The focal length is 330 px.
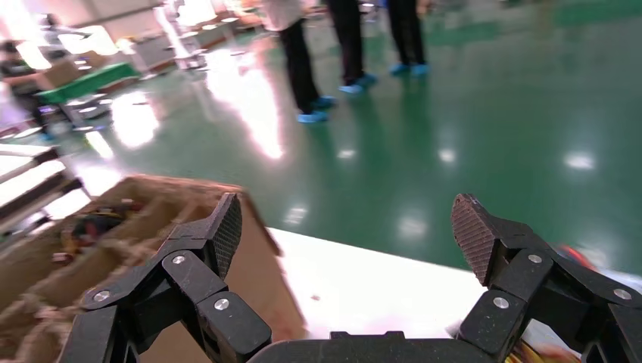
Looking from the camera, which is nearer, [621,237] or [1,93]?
[621,237]

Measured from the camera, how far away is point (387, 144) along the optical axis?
2.433 meters

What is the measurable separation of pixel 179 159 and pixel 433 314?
3.008 m

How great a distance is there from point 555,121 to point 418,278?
2.131m

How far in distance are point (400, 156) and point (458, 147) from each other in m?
0.375

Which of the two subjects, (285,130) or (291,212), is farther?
(285,130)

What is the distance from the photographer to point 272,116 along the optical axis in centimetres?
344.4

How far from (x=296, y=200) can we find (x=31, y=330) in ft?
5.887

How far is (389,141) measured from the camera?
2465mm

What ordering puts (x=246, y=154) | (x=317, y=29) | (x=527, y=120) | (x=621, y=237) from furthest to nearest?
(x=317, y=29), (x=246, y=154), (x=527, y=120), (x=621, y=237)

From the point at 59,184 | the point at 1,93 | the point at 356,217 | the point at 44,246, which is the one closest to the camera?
the point at 44,246

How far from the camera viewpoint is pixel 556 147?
1.923m

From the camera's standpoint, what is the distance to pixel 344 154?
2.470 metres

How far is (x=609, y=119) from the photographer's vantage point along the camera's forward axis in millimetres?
2002

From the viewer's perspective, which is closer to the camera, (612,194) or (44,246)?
(44,246)

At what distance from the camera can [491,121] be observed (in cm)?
233.0

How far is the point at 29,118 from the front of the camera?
4.854 m

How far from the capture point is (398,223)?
1.742 metres

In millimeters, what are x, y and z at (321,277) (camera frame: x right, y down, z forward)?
(-4, 179, 638)

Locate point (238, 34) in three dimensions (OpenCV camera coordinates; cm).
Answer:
(-187.1, -333.0, 725.1)

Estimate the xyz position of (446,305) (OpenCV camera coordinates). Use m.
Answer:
(0.197, 0.194, 0.528)

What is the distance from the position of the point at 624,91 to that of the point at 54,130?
6806mm

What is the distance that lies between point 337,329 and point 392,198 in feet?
4.701
